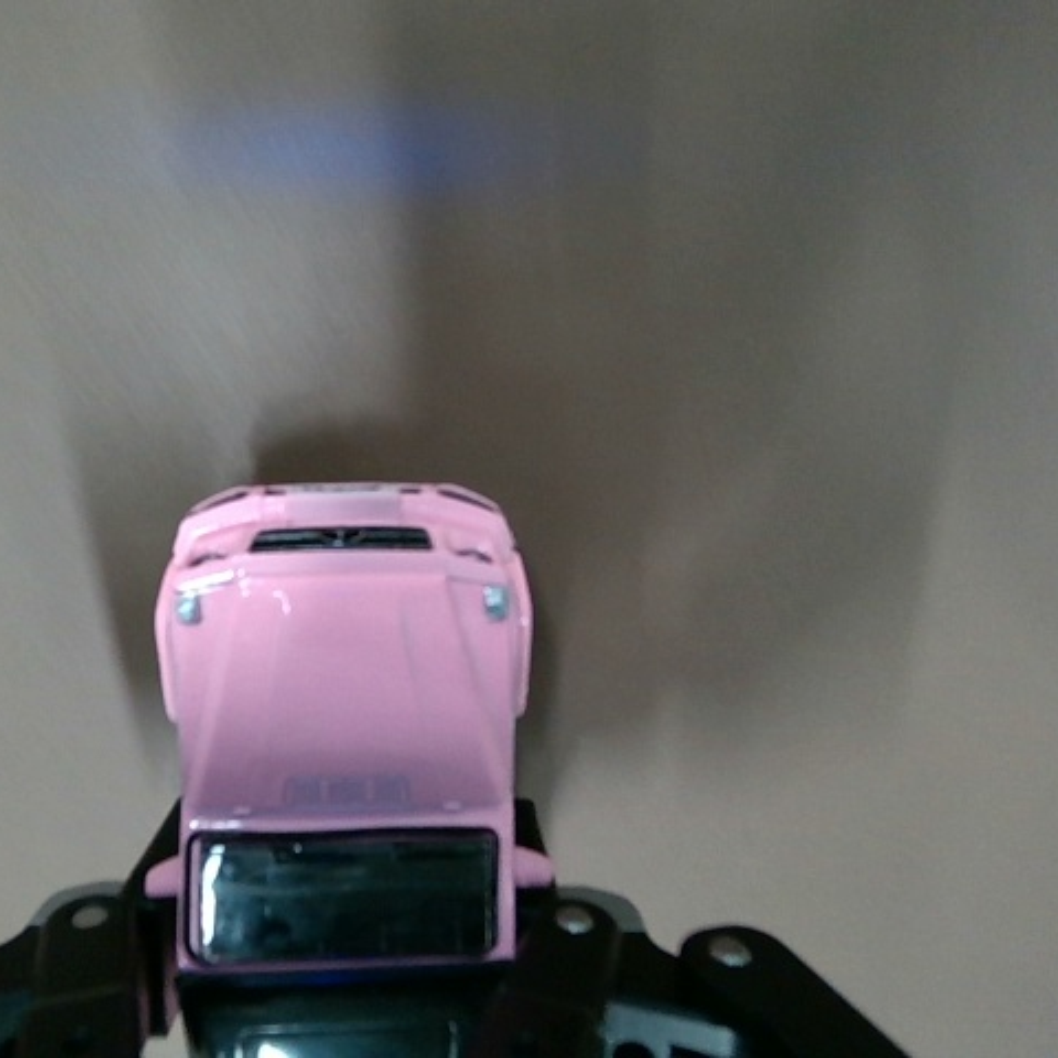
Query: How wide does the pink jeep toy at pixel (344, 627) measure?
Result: 4.7 centimeters
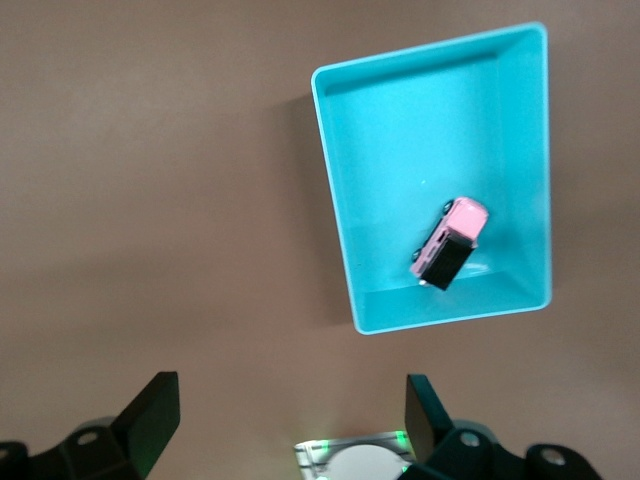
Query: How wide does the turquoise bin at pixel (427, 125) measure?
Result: 25.6 centimeters
